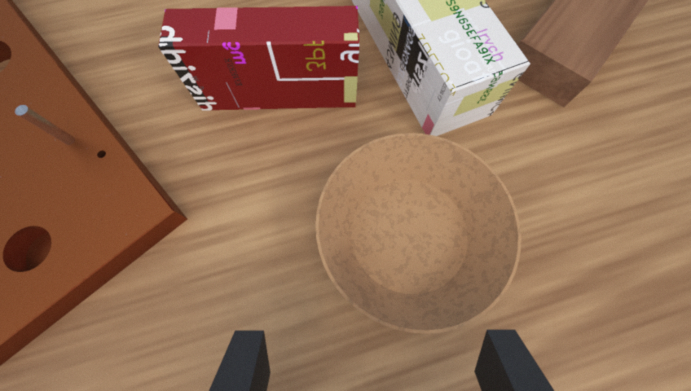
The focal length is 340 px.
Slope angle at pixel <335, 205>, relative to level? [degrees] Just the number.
54

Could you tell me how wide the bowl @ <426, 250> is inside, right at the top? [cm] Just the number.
8.3

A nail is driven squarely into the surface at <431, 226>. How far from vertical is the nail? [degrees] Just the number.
0

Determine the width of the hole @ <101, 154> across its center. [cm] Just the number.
0.4

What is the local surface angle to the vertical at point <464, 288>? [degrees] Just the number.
37

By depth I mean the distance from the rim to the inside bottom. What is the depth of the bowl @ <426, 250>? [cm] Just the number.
2.0

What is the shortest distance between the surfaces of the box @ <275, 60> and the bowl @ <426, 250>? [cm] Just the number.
3.4

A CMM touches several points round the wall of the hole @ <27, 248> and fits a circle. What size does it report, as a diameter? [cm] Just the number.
2.0

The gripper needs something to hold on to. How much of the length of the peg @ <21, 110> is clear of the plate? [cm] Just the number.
2.7

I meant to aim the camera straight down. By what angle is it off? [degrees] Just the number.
19

